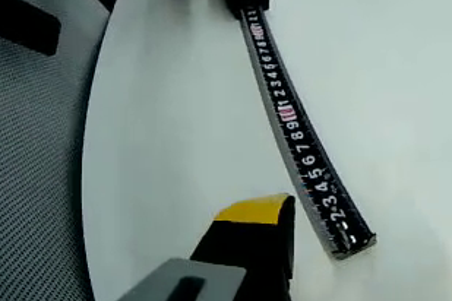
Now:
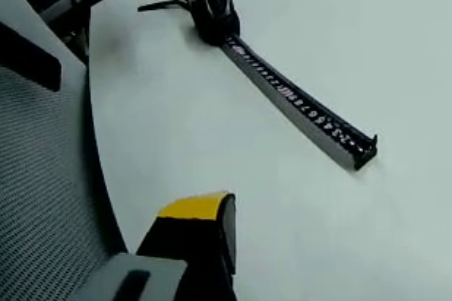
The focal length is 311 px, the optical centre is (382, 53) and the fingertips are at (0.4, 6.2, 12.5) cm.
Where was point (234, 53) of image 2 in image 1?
[251, 33]
